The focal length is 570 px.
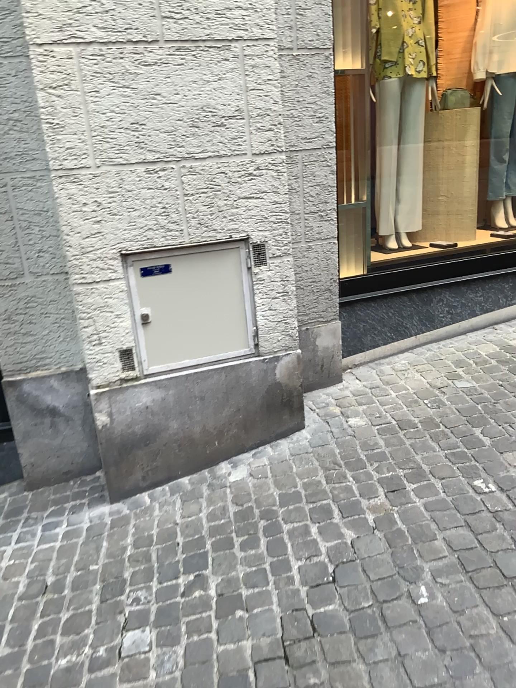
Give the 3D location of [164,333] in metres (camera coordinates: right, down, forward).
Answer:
(-0.40, -0.01, 2.47)

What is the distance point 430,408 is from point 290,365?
727 millimetres

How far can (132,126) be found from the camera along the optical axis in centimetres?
223

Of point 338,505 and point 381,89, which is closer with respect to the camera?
point 338,505

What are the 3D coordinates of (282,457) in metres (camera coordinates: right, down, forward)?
(0.12, 0.55, 2.62)

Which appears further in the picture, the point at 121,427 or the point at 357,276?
the point at 357,276

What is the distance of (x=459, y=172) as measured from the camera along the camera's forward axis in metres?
3.88

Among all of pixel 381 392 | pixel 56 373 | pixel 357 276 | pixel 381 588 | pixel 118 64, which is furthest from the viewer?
pixel 357 276

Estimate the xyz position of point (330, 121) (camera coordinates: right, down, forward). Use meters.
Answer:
(0.36, -1.06, 2.82)

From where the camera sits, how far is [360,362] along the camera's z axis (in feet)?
10.8

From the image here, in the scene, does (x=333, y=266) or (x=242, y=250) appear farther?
(x=333, y=266)

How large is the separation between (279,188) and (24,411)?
5.26ft

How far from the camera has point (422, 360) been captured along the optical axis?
10.9ft

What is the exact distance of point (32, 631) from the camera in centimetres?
193

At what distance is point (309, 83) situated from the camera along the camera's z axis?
106 inches

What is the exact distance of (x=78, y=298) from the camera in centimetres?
232

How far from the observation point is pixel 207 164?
2.35m

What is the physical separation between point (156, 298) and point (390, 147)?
6.63ft

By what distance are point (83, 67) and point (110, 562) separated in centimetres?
186

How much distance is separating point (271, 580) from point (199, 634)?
29cm

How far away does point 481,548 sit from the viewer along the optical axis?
6.26 ft

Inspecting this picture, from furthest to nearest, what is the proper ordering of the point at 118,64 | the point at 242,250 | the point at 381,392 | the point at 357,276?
the point at 357,276
the point at 381,392
the point at 242,250
the point at 118,64

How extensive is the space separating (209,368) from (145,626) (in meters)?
1.07
